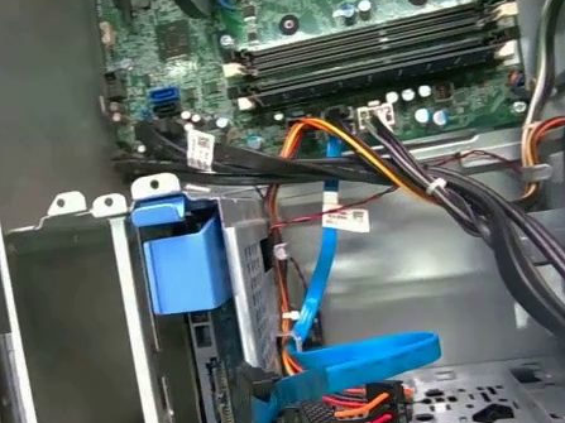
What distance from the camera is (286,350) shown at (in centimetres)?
23.4

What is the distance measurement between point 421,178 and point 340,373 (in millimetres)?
125

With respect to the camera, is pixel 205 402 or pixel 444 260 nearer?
pixel 205 402

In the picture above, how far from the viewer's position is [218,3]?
298 millimetres

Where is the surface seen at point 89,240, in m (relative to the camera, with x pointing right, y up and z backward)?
(-0.106, -0.016, -0.268)

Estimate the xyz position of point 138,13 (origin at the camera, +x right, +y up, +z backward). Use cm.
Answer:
(-9.1, 12.5, -31.6)

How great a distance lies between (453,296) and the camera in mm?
308

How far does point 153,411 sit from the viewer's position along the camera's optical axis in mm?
174

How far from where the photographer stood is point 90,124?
0.28 m

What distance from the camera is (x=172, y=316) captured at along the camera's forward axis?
6.85 inches

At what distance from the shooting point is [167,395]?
0.576ft

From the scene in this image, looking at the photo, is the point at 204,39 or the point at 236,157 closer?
the point at 236,157

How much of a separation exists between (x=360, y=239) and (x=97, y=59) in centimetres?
19.9

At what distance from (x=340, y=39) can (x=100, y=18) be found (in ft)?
0.51

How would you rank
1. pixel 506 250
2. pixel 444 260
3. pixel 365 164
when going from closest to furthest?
1. pixel 506 250
2. pixel 365 164
3. pixel 444 260

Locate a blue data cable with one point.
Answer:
(344, 366)

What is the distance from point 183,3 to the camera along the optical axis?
0.26m

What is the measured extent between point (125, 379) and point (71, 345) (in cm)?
5.8
